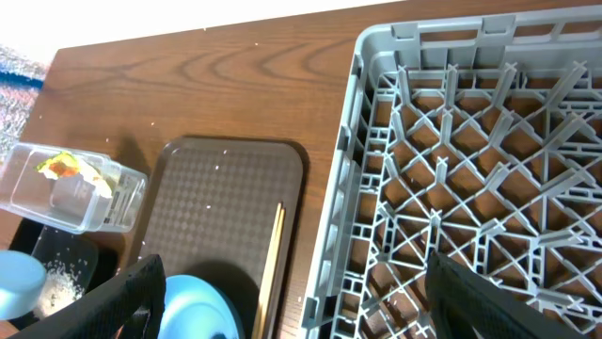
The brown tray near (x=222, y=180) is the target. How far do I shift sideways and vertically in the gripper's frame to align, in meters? 0.129 meters to the left, then 0.160 meters down.
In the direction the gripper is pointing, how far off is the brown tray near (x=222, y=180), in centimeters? Roughly 38.5 centimeters.
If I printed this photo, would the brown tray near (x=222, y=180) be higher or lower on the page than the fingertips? Higher.
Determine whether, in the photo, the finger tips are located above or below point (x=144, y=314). Above.
